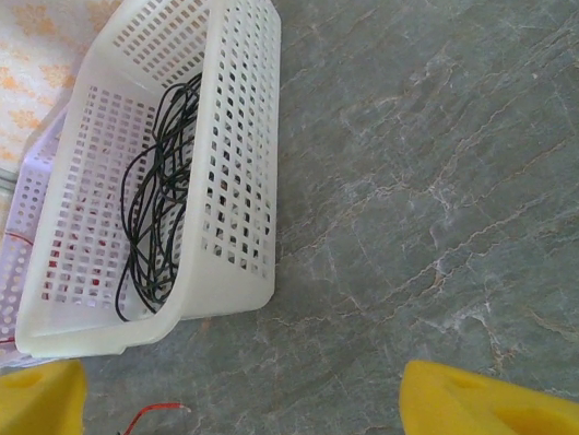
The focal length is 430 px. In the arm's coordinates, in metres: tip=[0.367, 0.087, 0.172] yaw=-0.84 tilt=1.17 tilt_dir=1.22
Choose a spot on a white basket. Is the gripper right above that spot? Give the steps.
White basket: pixel (196, 16)
Where the gripper would land: (503, 414)
Offset right in the picture ~ -0.165 m
Offset up in the picture ~ 0.368 m
Picture right, in the arm's axes = (cos(yaw), sin(yaw)) = (cos(-0.84), sin(-0.84)) = (0.667, -0.745)
Picture up, in the arm's axes = (-sin(yaw), cos(yaw)) = (0.745, 0.667)
Move = offset right * picture right + offset up * picture up = -0.165 * (0.667, -0.745) + 0.368 * (0.745, 0.667) = (0.164, 0.368) m
Goal = tip + move = (0.367, 0.087) + (0.164, 0.368) = (0.531, 0.455) m
Distance to move = sqrt(0.164**2 + 0.368**2) = 0.403 m
Lined up (within 0.02 m)? 0.403 >= 0.02, so no
